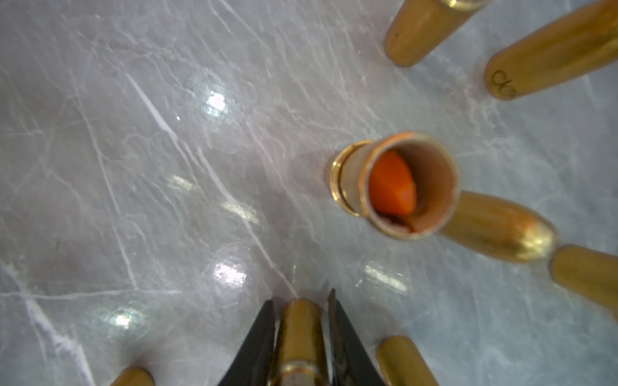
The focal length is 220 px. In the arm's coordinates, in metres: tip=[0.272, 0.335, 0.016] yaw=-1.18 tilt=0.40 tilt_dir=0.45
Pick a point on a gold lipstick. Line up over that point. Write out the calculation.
Gold lipstick: at (299, 334)
Where the gripper would land: (304, 311)
Gap right in the picture ≈ -0.002 m
Gap up in the picture ≈ 0.004 m
Picture right, in the arm's axes = (cos(yaw), sin(yaw)) = (cos(-1.18), sin(-1.18)) = (0.381, -0.925)
Picture up, in the arm's axes = (-sin(yaw), cos(yaw)) = (0.925, 0.381)
Move = gap right × picture right + gap up × picture up = -0.002 × (0.381, -0.925) + 0.004 × (0.925, 0.381) = (0.003, 0.003) m
Target = tip + move = (0.272, 0.335) + (0.003, 0.003) = (0.275, 0.338) m
Distance to move = √(0.003² + 0.003²) = 0.004 m
Lined up to begin with (within 0.02 m)? 0.004 < 0.02, so yes
